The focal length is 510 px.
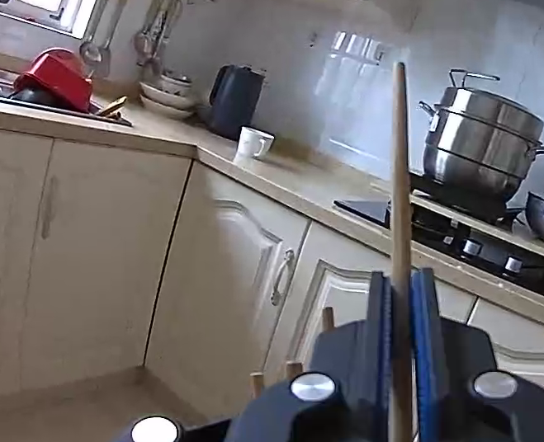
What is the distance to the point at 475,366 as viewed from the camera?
0.08 meters

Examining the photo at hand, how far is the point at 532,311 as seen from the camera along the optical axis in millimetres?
844

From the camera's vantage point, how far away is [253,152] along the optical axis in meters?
1.44

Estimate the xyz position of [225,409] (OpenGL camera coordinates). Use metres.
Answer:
(-0.144, -0.508, -1.321)

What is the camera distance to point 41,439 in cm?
110.2

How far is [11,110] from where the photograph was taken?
0.91 metres

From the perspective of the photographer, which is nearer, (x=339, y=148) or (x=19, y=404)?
(x=19, y=404)

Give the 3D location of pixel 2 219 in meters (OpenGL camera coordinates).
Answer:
(-0.578, -0.015, -0.978)

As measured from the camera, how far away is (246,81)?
1.62 meters

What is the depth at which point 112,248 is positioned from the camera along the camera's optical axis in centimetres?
125.7

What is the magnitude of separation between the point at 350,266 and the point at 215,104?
33.02 inches

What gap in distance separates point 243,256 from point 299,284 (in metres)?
0.17

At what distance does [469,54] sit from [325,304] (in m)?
0.93

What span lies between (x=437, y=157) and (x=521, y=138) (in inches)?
8.23

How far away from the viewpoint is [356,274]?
1069 mm

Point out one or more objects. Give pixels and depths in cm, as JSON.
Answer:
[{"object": "wooden chopstick", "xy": [400, 176], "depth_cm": 14.8}]

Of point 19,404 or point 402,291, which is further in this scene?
point 19,404

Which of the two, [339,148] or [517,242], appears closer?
[517,242]
